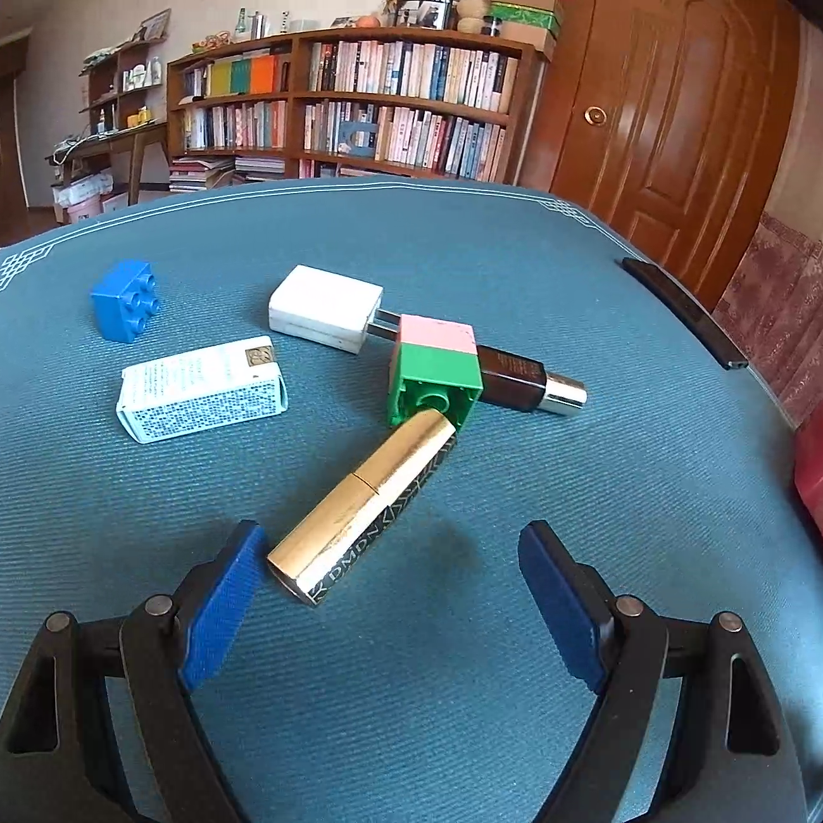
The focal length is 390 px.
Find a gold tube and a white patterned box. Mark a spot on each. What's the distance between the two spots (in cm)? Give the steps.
Gold tube: at (318, 552), depth ~ 10.7 cm
White patterned box: at (223, 384), depth ~ 13.3 cm
Offset in the image plane ~ 6.6 cm
Depth offset = 13.3 - 10.7 = 2.6 cm
Distance = sqrt(offset in the image plane**2 + depth offset**2) = sqrt(6.6**2 + 2.6**2) = 7.1 cm
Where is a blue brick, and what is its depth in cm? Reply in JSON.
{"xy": [124, 298], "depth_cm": 14.8}
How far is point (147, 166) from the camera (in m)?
1.48
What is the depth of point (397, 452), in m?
0.13
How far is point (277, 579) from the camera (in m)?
0.12
